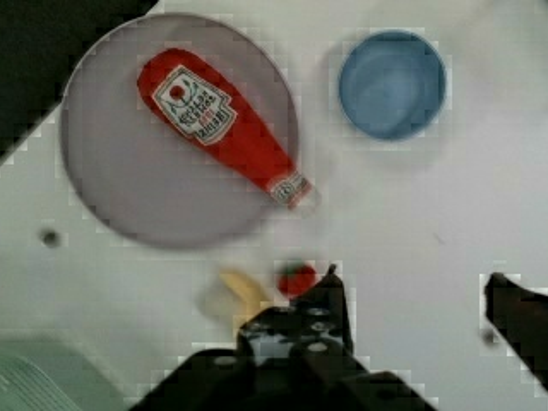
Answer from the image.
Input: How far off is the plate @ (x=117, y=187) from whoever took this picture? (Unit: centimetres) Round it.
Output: 56 centimetres
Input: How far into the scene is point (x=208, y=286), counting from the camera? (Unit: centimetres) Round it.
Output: 56 centimetres
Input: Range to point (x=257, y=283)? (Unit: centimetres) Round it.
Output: 56 centimetres
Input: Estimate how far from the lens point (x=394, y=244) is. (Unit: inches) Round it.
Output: 22 inches
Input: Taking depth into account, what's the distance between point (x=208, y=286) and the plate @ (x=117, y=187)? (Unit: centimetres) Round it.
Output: 14 centimetres
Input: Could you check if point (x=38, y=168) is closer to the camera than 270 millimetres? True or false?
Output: false
